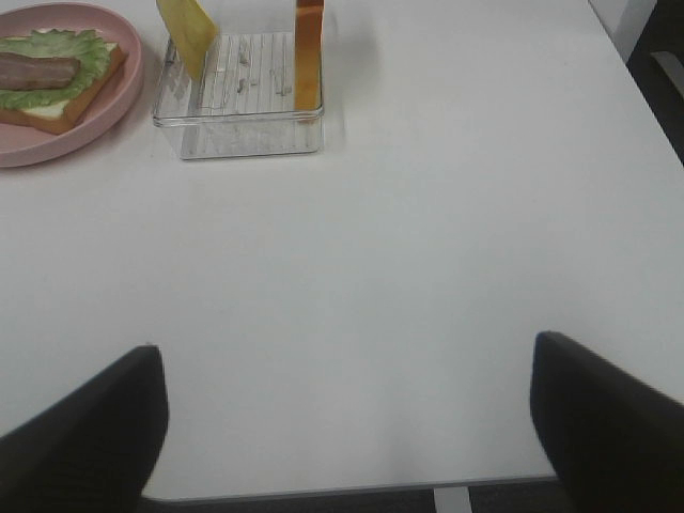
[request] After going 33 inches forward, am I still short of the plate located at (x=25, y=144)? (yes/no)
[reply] no
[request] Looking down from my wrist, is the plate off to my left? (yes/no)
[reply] yes
